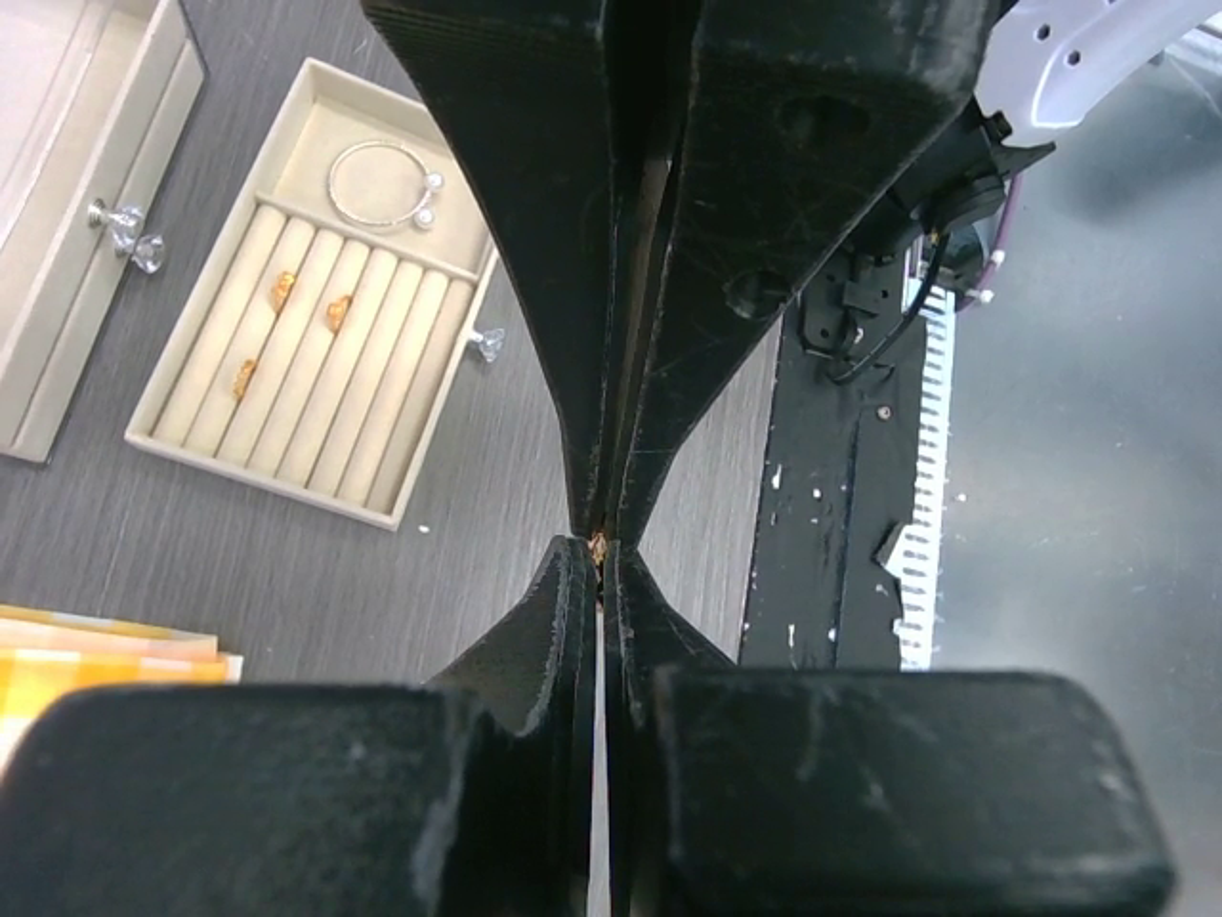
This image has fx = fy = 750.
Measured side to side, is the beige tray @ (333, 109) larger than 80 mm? Yes.
